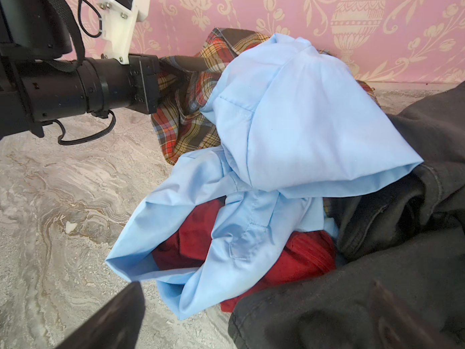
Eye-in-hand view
(1) What side-to-side motion aligns the claw with the plaid cloth at pixel (185, 125) in centimeters?
Solution: left by 11.0 centimetres
(2) Tell me the sideways distance I'd have to cover to line up with the light-blue shirt at pixel (295, 114). I need it in centimeters.
Solution: right by 4.5 centimetres
(3) Up or down, and how much, to bring the fingers in line with the light-blue shirt at pixel (295, 114) in the wrist camera picture in centimeters?
Solution: up by 2.9 centimetres
(4) What is the projected distance from the fingertips to the plaid cloth at pixel (185, 125) along the approach direction in centimeters?
Solution: 31.3 centimetres
(5) If the end effector travels 9 centimetres straight along where it's pointed, does it stop short of the light-blue shirt at pixel (295, 114)? Return a boolean.
Solution: true
